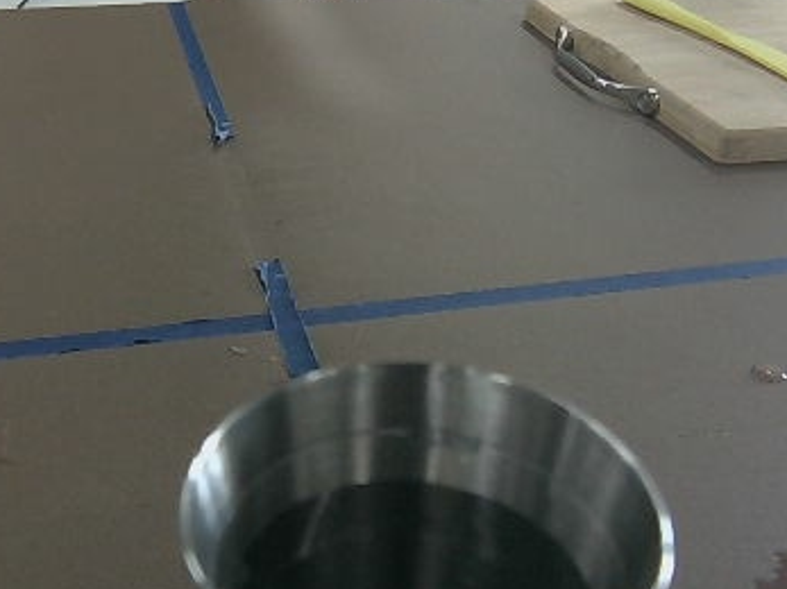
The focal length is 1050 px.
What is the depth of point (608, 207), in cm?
43.5
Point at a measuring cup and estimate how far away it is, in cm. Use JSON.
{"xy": [425, 547], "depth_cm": 14.7}
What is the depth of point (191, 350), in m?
0.34
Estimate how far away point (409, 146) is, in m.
0.49
